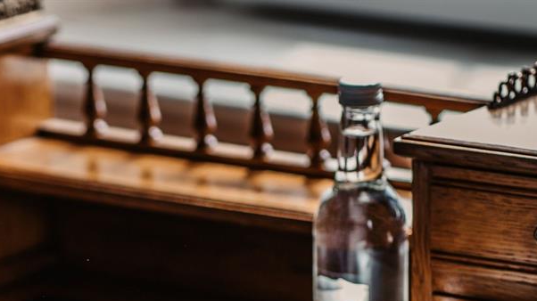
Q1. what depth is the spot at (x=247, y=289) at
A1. Around 5.9 feet.

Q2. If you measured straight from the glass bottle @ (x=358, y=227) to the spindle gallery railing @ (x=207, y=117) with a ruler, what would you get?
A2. Around 0.9 feet.

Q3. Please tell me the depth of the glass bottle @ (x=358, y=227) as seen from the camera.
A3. Around 5.2 feet.

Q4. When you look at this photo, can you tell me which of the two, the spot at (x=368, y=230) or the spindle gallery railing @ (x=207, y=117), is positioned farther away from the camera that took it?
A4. The spindle gallery railing @ (x=207, y=117).

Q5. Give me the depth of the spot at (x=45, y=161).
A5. Around 6.0 feet.

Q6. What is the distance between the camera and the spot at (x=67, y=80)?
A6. Around 6.7 feet.

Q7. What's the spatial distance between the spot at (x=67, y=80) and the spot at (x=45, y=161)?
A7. Around 0.8 feet.

